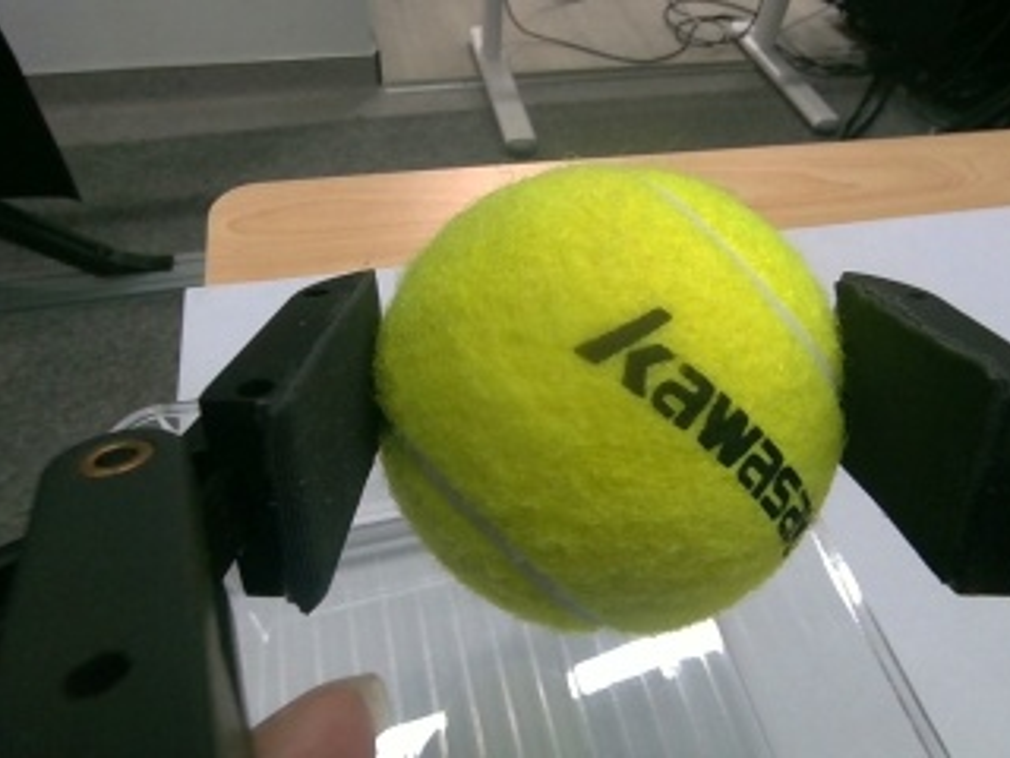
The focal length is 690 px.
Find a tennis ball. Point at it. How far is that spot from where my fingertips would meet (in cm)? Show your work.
Where the fingertips would meet: pixel (591, 349), depth ≈ 10.8 cm
Tennis ball: pixel (610, 345), depth ≈ 6.7 cm
Ahead = object depth − fingertip depth = 6.7 − 10.8 = -4.1 cm
Right of the fingertips ≈ 0.0 cm
Down from the fingertips ≈ 0.1 cm
Straight-line distance = √(ahead² + right² + down²) = √((-4.1)² + 0.0² + 0.1²) = 4.1 cm
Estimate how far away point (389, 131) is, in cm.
155.8
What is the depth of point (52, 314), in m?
1.122
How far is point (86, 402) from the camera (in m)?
1.026
